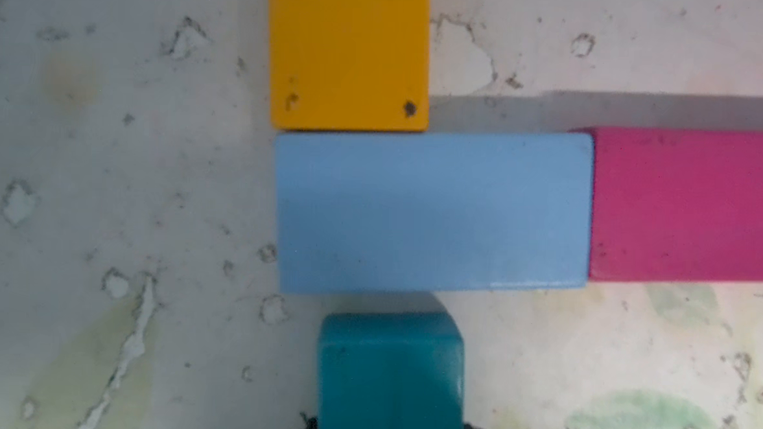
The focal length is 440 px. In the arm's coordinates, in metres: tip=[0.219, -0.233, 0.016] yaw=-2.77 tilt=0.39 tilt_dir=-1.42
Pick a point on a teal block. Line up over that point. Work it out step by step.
Teal block: pixel (390, 420)
Going straight down, the gripper lands at: (393, 425)
Gap right in the image ≈ -0.002 m
Gap up in the image ≈ 0.009 m
Image right, in the arm's axes = (cos(yaw), sin(yaw)) = (cos(-2.77), sin(-2.77)) = (-0.932, -0.363)
Image up, in the arm's axes = (-sin(yaw), cos(yaw)) = (0.363, -0.932)
Move = gap right · image right + gap up · image up = -0.002 · (-0.932, -0.363) + 0.009 · (0.363, -0.932) = (0.005, -0.008) m
Target = tip + move = (0.219, -0.233) + (0.005, -0.008) = (0.224, -0.241) m
Distance to move = √(0.005² + (-0.008)²) = 0.009 m
Lined up before moving (within 0.02 m)? 0.009 < 0.02, so yes
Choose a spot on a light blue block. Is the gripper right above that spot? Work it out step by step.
Light blue block: pixel (434, 213)
Going straight down, the gripper lands at: (393, 425)
Gap right in the image ≈ 0.007 m
Gap up in the image ≈ 0.045 m
Image right, in the arm's axes = (cos(yaw), sin(yaw)) = (cos(-2.77), sin(-2.77)) = (-0.932, -0.363)
Image up, in the arm's axes = (-sin(yaw), cos(yaw)) = (0.363, -0.932)
Move = gap right · image right + gap up · image up = 0.007 · (-0.932, -0.363) + 0.045 · (0.363, -0.932) = (0.010, -0.044) m
Target = tip + move = (0.219, -0.233) + (0.010, -0.044) = (0.229, -0.277) m
Distance to move = √(0.010² + (-0.044)²) = 0.045 m
Lined up (within 0.02 m)? 0.045 ≥ 0.02, so no
